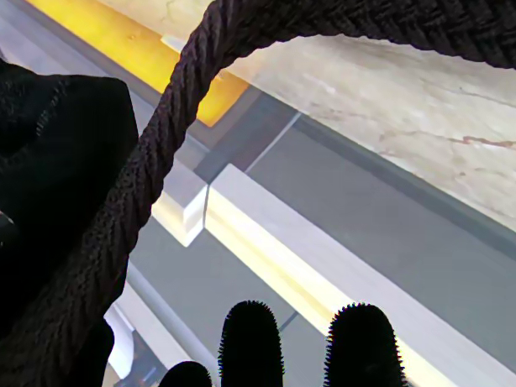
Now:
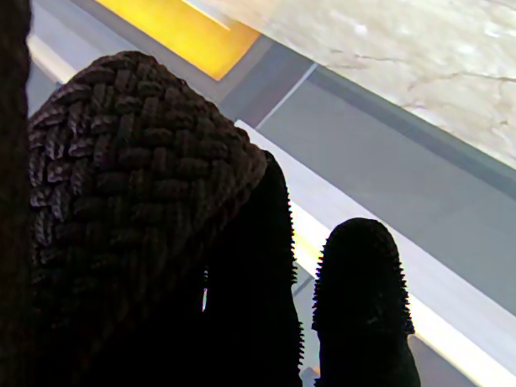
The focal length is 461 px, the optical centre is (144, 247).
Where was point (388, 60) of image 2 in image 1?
[358, 115]
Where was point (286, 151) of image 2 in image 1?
[273, 194]
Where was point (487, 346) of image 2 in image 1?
[460, 380]
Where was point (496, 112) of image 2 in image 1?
[453, 165]
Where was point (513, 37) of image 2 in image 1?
[449, 108]
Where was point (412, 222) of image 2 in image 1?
[390, 261]
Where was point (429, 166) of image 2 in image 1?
[404, 209]
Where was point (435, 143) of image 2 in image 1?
[410, 188]
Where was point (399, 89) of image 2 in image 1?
[372, 140]
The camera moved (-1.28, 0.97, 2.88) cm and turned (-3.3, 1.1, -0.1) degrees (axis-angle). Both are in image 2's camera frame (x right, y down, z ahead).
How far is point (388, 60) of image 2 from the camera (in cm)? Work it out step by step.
Match in image 1: (358, 115)
Lens distortion: small
Corrected for the turn = (358, 115) rotated by (3.3, -1.1, 0.1) degrees = (351, 87)
Disparity in x = 351 - 388 = -37 px
Pixels from centre = 351 - 144 = 207 px
Depth = (focal length * move right - pixels from centre * move ahead) / disparity = (461 * (-1.28) - 207 * 2.88) / (-37) = (-590.08 - 596.16) / (-37) = -1186.24 / (-37) = 32.1 cm
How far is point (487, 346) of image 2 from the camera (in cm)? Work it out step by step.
Match in image 1: (460, 380)
Lens distortion: small
Corrected for the turn = (460, 380) rotated by (3.3, -1.1, 0.1) degrees = (442, 351)
Disparity in x = 442 - 487 = -45 px
Pixels from centre = 442 - 144 = 298 px
Depth = (focal length * move right - pixels from centre * move ahead) / disparity = (461 * (-1.28) - 298 * 2.88) / (-45) = (-590.08 - 858.24) / (-45) = -1448.32 / (-45) = 32.2 cm
